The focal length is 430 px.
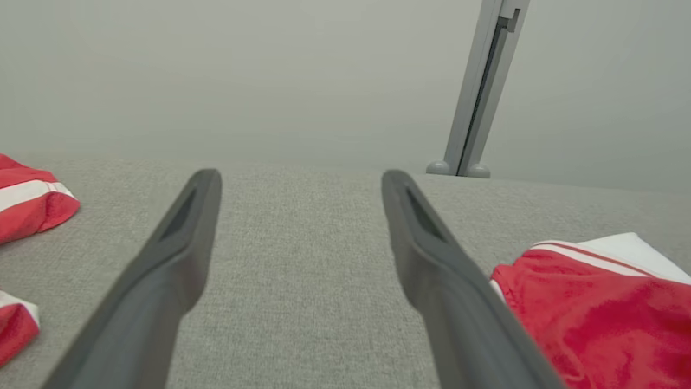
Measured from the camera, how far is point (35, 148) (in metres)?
0.704

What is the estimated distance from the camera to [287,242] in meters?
0.309

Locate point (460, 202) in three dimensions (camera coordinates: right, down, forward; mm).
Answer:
(104, 7, 394)

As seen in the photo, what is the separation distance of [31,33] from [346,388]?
711mm

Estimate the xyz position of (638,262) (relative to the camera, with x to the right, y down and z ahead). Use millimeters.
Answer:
(204, 47, 310)

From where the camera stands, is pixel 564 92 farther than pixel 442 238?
Yes

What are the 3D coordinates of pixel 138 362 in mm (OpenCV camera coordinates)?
(-30, 25, 62)

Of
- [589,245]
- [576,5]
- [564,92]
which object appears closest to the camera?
[589,245]

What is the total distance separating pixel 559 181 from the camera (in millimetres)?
770

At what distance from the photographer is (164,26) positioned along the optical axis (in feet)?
1.981

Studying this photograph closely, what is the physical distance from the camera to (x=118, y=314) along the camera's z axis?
6.5 cm

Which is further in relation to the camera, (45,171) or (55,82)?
(55,82)

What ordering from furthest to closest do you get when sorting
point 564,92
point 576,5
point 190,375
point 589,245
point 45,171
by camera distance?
point 564,92 > point 576,5 > point 45,171 > point 589,245 > point 190,375

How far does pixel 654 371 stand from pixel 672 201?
0.292 metres

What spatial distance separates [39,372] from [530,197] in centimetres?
40.4

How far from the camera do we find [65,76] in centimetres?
63.8

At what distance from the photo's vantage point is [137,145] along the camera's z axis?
2.316 ft

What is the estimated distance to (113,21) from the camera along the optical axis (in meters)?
0.596

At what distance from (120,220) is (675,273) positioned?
399 mm

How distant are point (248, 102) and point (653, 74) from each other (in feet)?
2.097

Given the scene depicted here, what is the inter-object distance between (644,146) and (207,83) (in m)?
0.738

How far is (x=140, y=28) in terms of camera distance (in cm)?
60.4

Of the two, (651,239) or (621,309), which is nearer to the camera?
(621,309)
